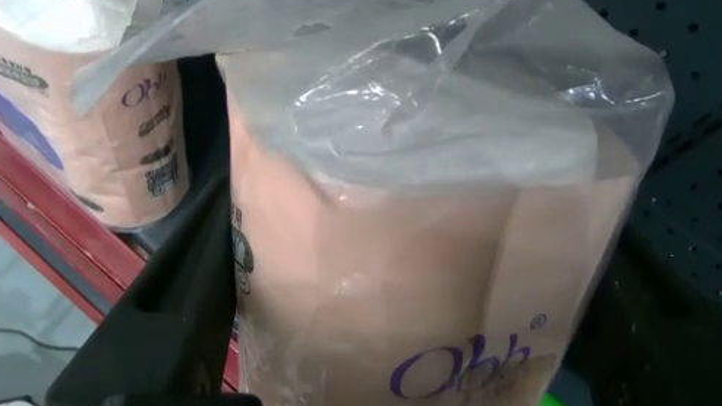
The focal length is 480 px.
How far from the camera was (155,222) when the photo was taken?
362 millimetres

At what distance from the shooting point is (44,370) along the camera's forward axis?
41.07 inches

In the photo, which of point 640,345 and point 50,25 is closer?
point 640,345

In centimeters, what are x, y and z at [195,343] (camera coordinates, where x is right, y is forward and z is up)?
(-2.7, 7.9, -2.3)

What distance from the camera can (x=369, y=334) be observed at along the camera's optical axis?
8.1 centimetres

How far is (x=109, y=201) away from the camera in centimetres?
31.1

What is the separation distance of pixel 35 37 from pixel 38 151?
0.13 metres

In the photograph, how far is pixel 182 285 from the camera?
88 millimetres

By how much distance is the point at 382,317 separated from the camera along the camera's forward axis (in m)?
0.08

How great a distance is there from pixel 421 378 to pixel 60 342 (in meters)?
1.22

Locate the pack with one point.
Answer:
(432, 233)

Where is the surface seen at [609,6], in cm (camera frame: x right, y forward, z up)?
(17.7, 34.3, 14.0)

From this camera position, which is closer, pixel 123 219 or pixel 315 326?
pixel 315 326

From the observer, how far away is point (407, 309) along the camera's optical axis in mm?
77

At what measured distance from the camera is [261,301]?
88 mm

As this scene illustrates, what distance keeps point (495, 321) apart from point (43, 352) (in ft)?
4.08

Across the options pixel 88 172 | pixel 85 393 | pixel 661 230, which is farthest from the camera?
pixel 661 230
